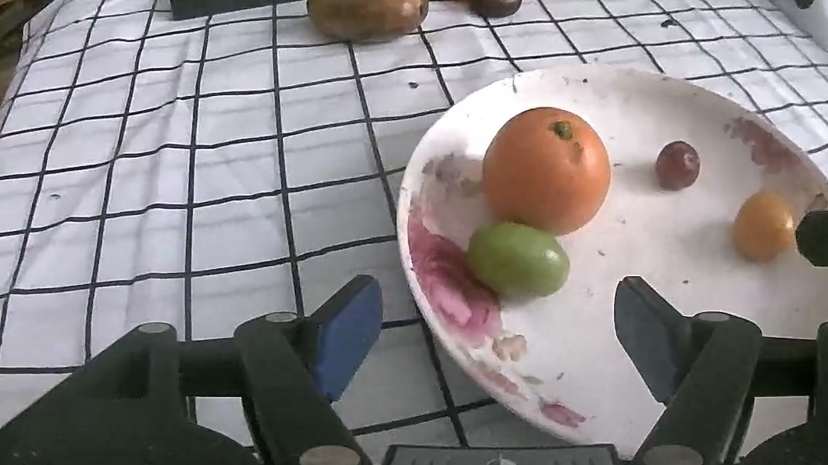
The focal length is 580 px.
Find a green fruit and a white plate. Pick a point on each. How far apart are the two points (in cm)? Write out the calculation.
Green fruit: at (519, 260), depth ≈ 20.7 cm
White plate: at (571, 380), depth ≈ 19.5 cm
Difference in the image plane ≈ 4.6 cm
Depth difference = 20.7 − 19.5 = 1.2 cm
Straight-line distance = √(difference in the image plane² + depth difference²) = √(4.6² + 1.2²) = 4.8 cm
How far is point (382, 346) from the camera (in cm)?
20.4
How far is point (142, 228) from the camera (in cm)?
22.4
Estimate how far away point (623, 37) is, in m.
0.383
